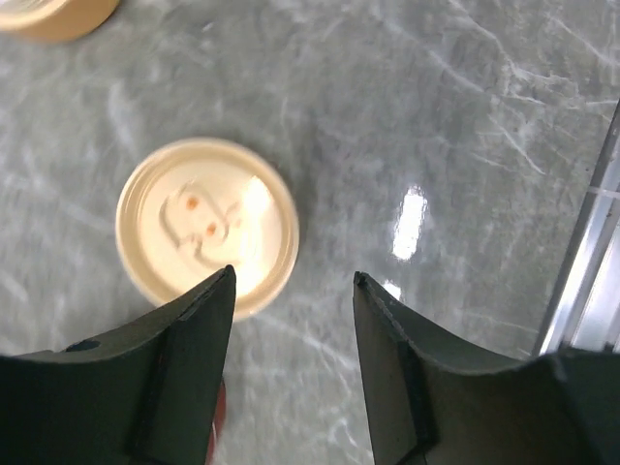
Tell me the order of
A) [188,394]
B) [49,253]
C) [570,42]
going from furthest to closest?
[49,253] > [570,42] > [188,394]

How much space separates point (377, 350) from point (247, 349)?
195mm

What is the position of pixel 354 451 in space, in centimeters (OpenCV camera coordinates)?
(3.5, 16.6, 28.8)

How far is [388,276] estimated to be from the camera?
0.258 m

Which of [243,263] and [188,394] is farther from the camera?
[243,263]

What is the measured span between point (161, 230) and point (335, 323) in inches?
5.29

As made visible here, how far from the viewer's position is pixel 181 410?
0.091m

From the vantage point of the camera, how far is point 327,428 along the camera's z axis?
0.935ft

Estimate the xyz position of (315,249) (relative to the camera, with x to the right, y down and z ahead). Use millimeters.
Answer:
(4, 10, 256)

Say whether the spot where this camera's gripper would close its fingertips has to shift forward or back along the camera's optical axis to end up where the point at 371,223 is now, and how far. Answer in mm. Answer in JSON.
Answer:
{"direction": "forward", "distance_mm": 101}

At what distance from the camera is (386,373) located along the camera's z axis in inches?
3.39

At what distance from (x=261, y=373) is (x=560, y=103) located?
267 mm

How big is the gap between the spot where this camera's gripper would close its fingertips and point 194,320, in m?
0.056

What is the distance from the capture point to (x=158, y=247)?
25.2 cm

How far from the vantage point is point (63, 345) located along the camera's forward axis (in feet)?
0.923

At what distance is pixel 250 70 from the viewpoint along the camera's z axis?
234 millimetres

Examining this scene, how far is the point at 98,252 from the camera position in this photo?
264 millimetres

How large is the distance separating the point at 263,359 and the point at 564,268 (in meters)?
0.216

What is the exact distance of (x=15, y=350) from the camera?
0.284 m

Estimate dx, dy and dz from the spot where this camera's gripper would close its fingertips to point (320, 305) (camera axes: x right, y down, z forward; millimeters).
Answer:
(14, 31, 115)

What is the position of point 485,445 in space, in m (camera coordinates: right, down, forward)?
(0.022, 0.026, 0.046)

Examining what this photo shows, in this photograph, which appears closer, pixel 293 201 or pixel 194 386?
pixel 194 386

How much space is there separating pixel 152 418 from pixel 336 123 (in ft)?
0.661

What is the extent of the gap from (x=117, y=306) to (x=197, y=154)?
0.421 ft

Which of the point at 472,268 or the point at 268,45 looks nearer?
the point at 268,45

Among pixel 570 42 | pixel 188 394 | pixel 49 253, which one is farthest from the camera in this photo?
pixel 49 253

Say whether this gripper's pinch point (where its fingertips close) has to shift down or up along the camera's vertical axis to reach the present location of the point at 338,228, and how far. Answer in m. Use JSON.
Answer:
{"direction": "up", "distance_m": 0.022}
